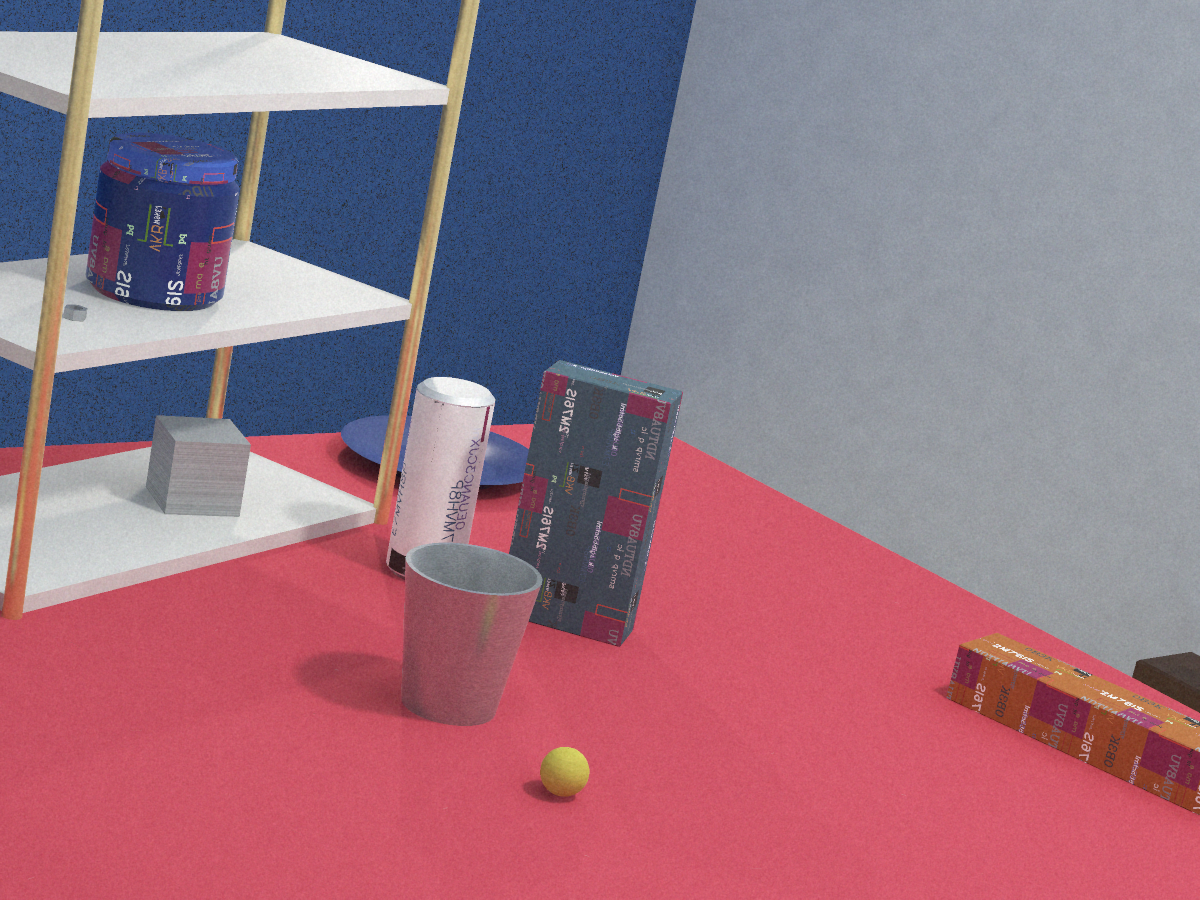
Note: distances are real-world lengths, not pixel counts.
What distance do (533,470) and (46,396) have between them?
0.331 meters

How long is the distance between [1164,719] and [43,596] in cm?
70.8

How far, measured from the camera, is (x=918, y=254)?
4570mm

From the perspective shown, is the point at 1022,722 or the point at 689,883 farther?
the point at 1022,722

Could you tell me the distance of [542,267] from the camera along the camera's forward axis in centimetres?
486.1

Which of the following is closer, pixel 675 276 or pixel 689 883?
pixel 689 883

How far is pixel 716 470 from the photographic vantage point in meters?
2.050

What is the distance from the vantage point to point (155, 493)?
168.9 centimetres

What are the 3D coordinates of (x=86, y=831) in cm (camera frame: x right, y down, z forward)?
(-25.8, 19.2, 124.0)

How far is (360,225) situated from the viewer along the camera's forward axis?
4.492 metres

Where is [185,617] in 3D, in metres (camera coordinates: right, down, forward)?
(-0.257, 0.104, 1.530)

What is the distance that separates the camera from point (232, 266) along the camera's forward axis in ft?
5.646

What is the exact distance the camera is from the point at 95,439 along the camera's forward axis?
13.898 feet

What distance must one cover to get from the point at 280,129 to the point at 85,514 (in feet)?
8.944

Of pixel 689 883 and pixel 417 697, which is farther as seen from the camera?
pixel 417 697

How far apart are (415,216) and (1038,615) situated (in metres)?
1.355

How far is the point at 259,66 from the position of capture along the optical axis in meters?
1.611
